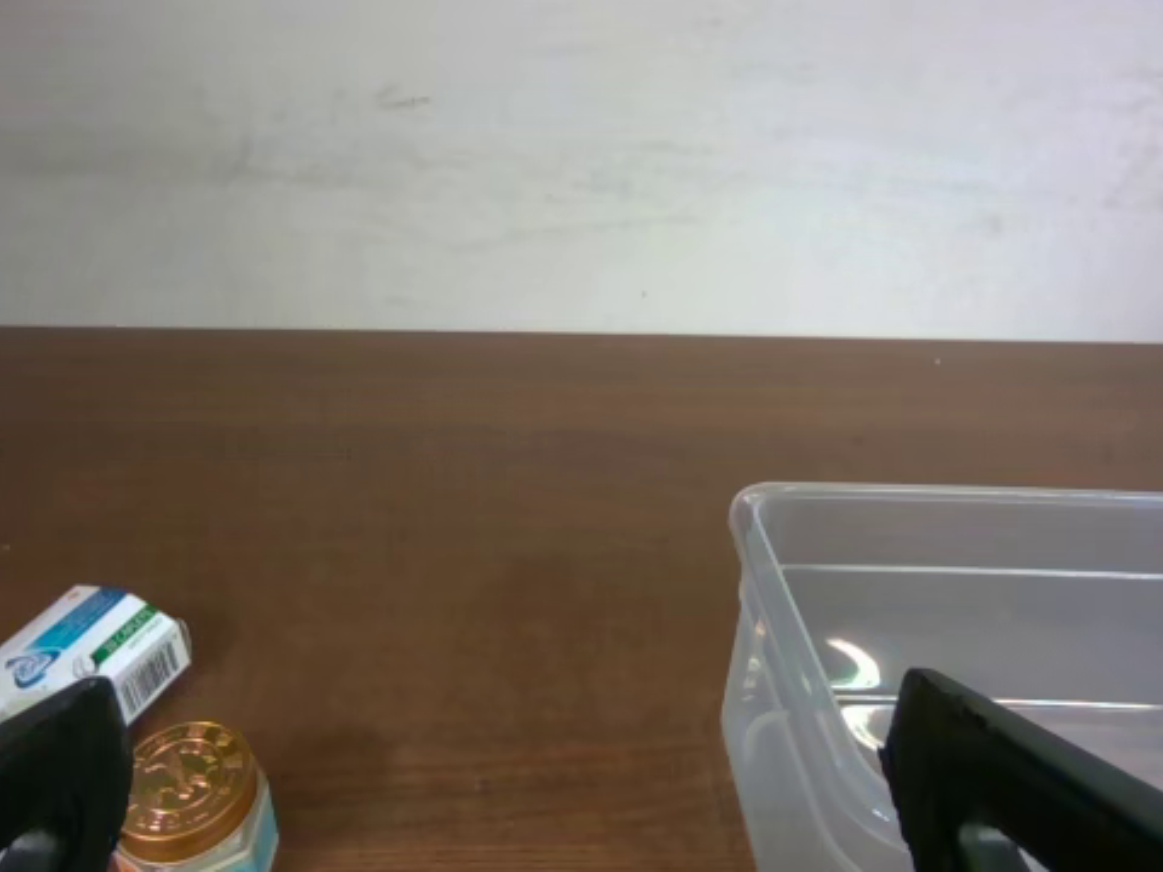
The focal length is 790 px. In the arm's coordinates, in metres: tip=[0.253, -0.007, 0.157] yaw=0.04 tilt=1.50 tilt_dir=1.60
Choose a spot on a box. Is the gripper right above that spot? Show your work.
Box: pixel (27, 679)
Spot straight below the gripper: below the image
Gap right in the image ~ -0.162 m
Gap up in the image ~ 0.127 m
Image right, in the arm's axes = (cos(yaw), sin(yaw)) = (cos(0.04), sin(0.04)) = (0.999, 0.040)
Image up, in the arm's axes = (-sin(yaw), cos(yaw)) = (-0.040, 0.999)
Move = gap right * image right + gap up * image up = -0.162 * (0.999, 0.040) + 0.127 * (-0.040, 0.999) = (-0.167, 0.120) m
Goal = tip + move = (0.253, -0.007) + (-0.167, 0.120) = (0.086, 0.113) m
Length of the move = sqrt((-0.167)**2 + 0.120**2) = 0.206 m
Lined up (within 0.02 m)? 0.206 >= 0.02, so no
